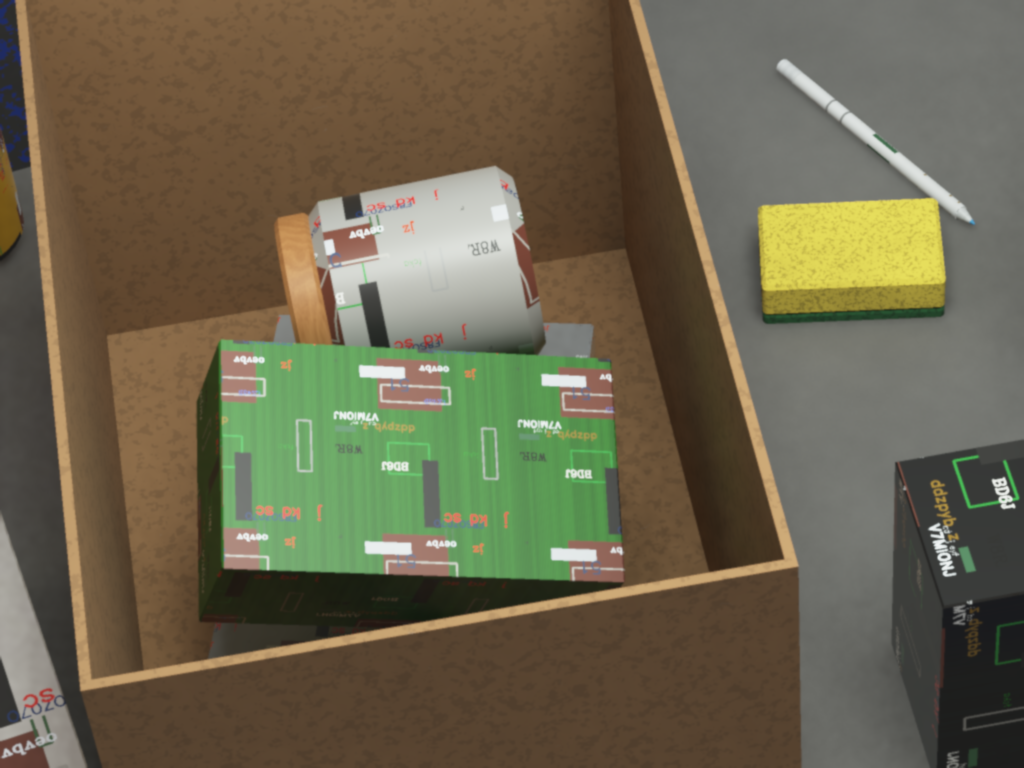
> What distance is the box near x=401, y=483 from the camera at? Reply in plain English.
Its depth is about 1.36 meters.
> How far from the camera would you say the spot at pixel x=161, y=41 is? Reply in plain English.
Estimated at 1.48 meters.
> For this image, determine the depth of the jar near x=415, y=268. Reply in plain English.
It's about 1.39 meters away.
